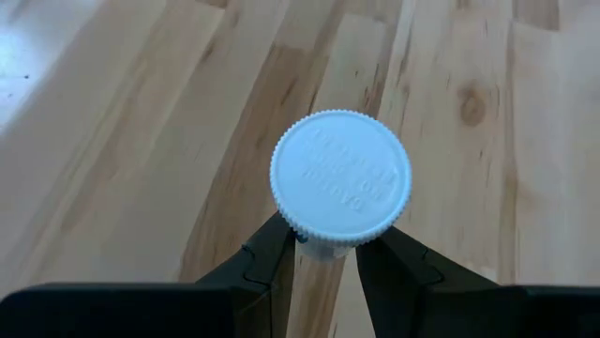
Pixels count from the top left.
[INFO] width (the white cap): 3.1 centimetres
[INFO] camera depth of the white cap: 6.7 centimetres
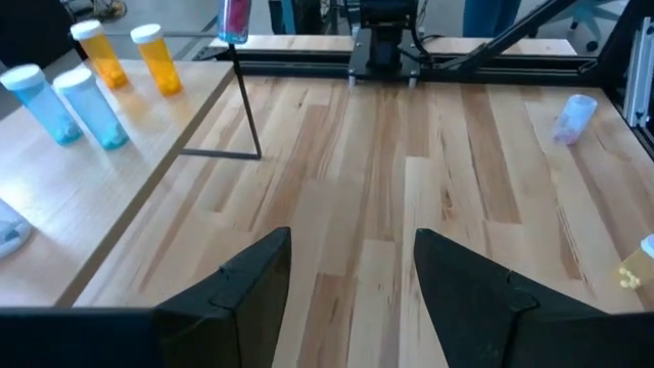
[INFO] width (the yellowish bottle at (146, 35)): 2.4 centimetres
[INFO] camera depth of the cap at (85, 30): 31.3 centimetres
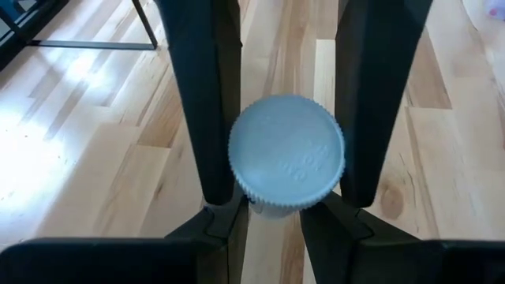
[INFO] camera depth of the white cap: 6.6 centimetres
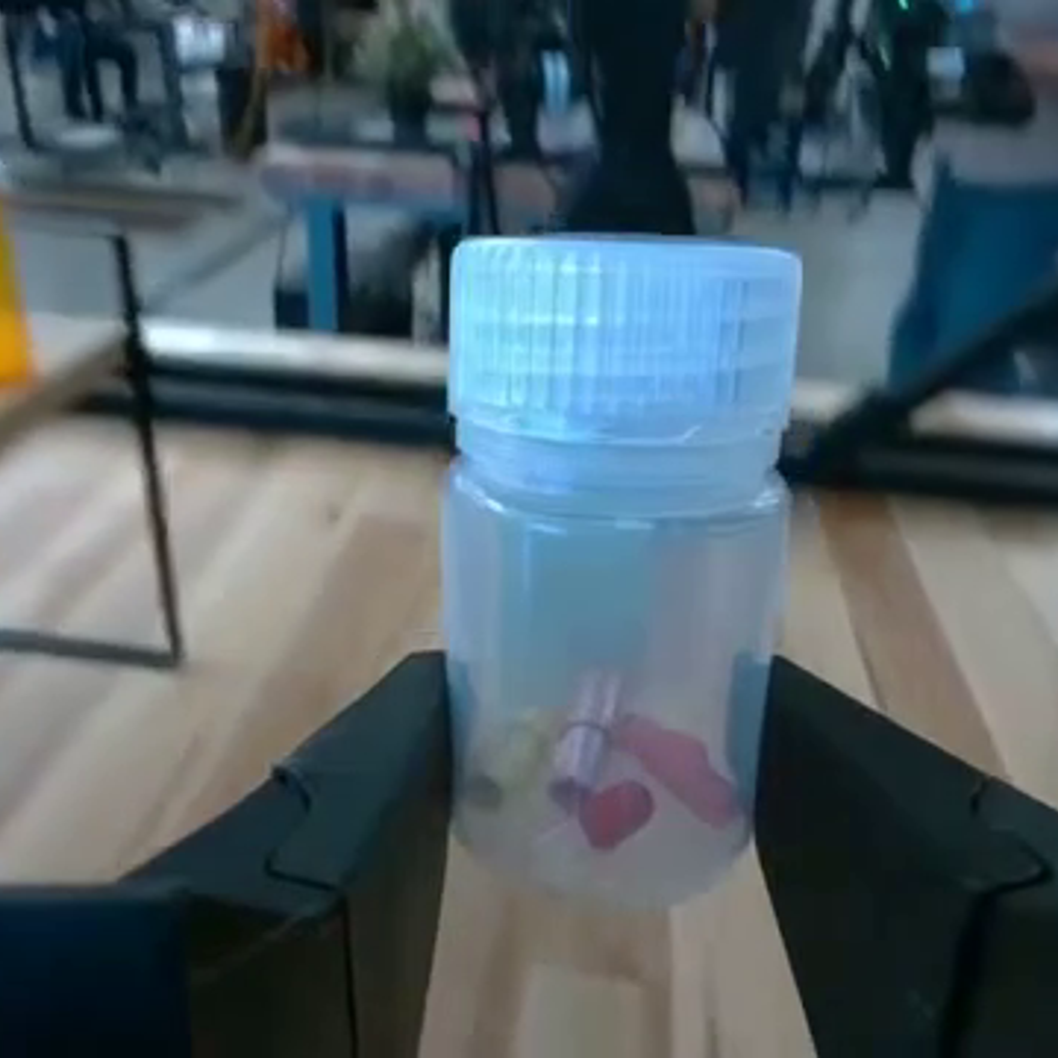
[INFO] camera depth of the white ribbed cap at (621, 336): 7.9 centimetres
